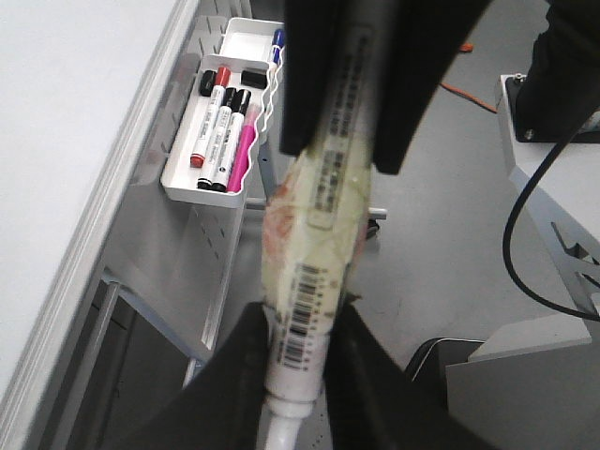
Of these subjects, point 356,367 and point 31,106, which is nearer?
point 356,367

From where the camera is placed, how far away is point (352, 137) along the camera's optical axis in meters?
0.091

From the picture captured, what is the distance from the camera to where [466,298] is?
1.108 m

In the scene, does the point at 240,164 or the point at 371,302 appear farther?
the point at 371,302

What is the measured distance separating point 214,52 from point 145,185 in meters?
0.260

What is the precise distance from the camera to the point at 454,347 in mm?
911

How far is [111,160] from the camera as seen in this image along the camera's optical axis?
0.309 m

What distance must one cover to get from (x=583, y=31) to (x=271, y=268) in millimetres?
356

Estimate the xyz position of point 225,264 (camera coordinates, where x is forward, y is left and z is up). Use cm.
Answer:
(72.7, 11.8, -9.2)

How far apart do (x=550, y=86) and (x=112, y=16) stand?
0.348 metres

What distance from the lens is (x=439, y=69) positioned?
0.289 ft

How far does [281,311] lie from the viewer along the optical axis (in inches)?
3.75

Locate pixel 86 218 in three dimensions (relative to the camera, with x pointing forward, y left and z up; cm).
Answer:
(28.6, 13.2, -0.8)

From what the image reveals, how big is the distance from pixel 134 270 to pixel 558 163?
0.398m

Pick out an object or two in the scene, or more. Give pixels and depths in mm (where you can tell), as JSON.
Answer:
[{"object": "black cable", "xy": [513, 216]}, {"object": "tape-wrapped marker", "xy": [314, 235], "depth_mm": 91}]

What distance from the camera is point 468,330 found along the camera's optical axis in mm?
1067

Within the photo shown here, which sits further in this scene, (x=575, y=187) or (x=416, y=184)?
(x=416, y=184)

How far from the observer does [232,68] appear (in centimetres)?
56.8
